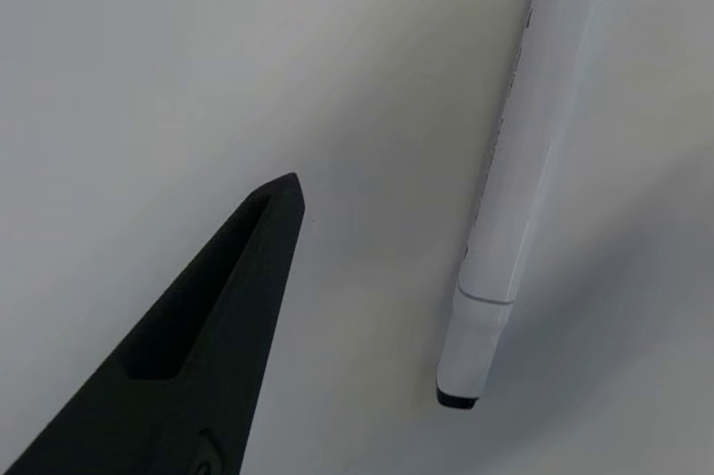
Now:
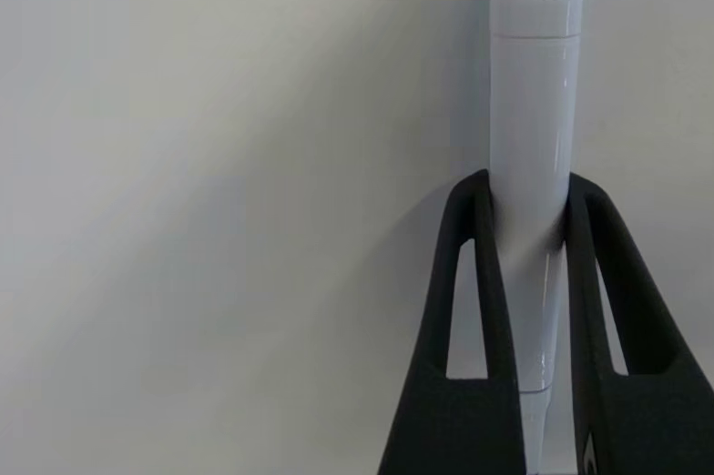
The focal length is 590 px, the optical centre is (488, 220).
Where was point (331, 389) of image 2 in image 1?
[326, 332]
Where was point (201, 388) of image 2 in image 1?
hidden
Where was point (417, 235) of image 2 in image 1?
[419, 170]
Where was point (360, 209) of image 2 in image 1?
[368, 145]
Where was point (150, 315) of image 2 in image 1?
[150, 256]
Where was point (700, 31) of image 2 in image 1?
out of view
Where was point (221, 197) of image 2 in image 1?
[238, 132]
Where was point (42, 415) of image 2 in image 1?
[14, 374]
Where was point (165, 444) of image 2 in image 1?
hidden
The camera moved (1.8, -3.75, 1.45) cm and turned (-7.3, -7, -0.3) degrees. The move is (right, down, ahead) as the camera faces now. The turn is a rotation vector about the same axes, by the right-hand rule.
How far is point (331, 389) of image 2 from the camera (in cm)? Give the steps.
Same point in image 1: (326, 332)
Lens distortion: small
With the camera's turn undone = (326, 332) rotated by (7.3, 7, 0.3) degrees = (403, 253)
Shift in y = 253 − 389 = -136 px
Pixels from centre = 253 − 220 = 33 px
Depth = (focal length × move down − pixels from centre × move ahead) / shift = (590 × (-3.75) − 33 × 1.45) / (-136) = (-2212.5 − 47.85) / (-136) = -2260.35 / (-136) = 16.6 cm
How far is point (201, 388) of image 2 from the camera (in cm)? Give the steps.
Same point in image 1: hidden, so can't triangulate
Estimated depth ≈ 16.8 cm
